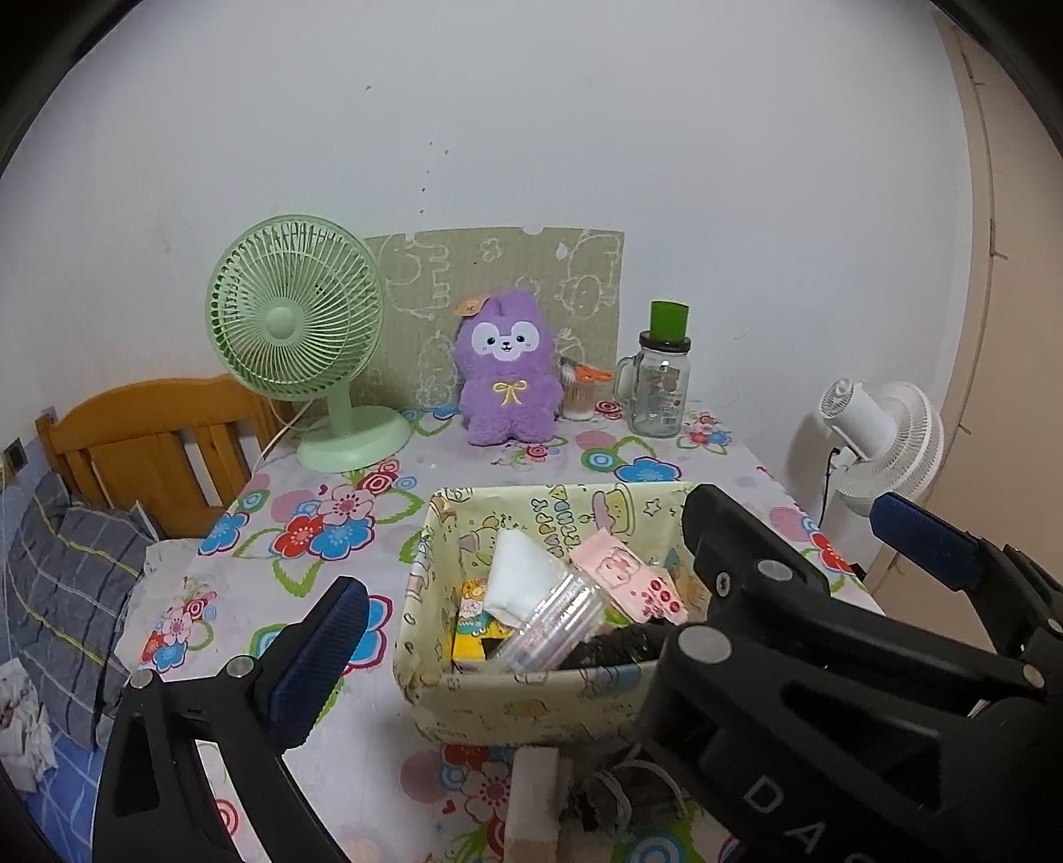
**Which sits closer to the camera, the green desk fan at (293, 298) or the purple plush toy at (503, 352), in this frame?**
The green desk fan.

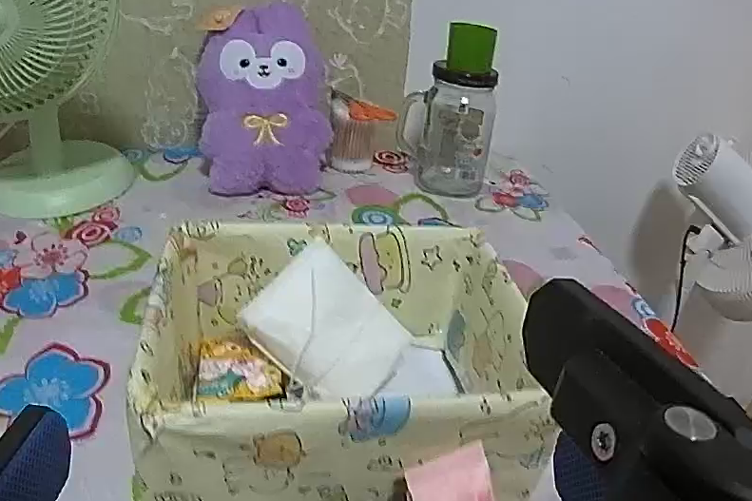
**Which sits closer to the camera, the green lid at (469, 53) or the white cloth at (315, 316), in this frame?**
The white cloth.

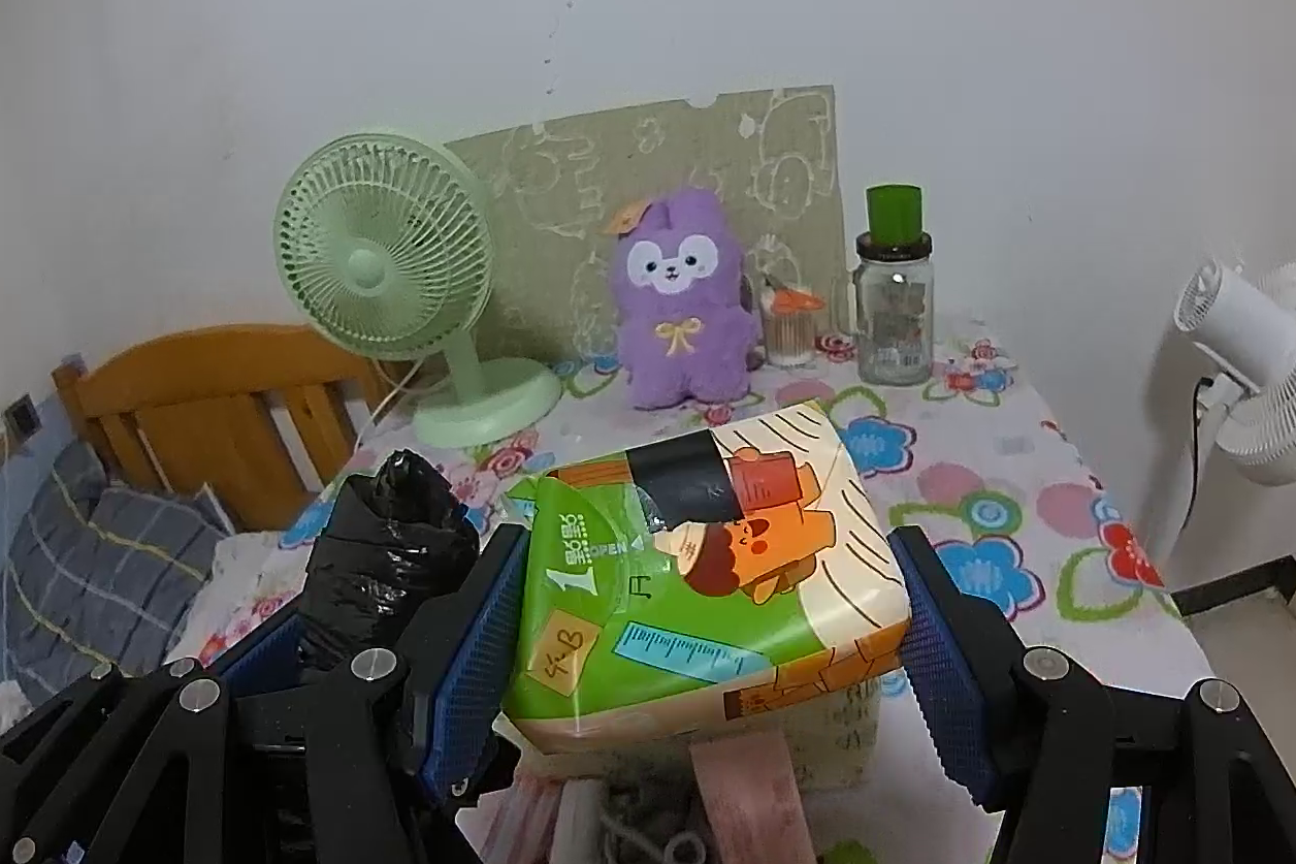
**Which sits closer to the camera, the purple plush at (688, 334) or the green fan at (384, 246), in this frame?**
The green fan.

